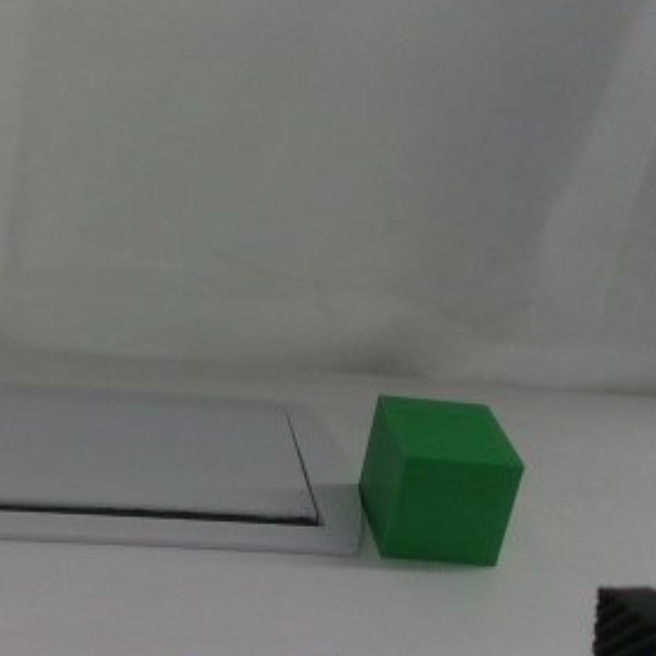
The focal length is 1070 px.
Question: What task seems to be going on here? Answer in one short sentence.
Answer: A gripper seems to be about to pick up the cube or to have just put it down, though the photo alone doesn't settle which.

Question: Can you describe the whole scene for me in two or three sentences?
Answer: A green cube sits on a white surface, right beside the corner of a flat, light grey object with a dark seam along its inner edges. Behind them is a plain, pale grey backdrop with faint creases. A dark, ridged piece, probably part of the gripper, pokes in at the bottom right corner.

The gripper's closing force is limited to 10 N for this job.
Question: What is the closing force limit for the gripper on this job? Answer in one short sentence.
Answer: The gripper's closing force is limited to 10 N.

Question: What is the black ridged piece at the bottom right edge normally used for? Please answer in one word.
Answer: Gripping

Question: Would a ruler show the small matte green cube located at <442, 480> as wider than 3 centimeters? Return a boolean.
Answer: True

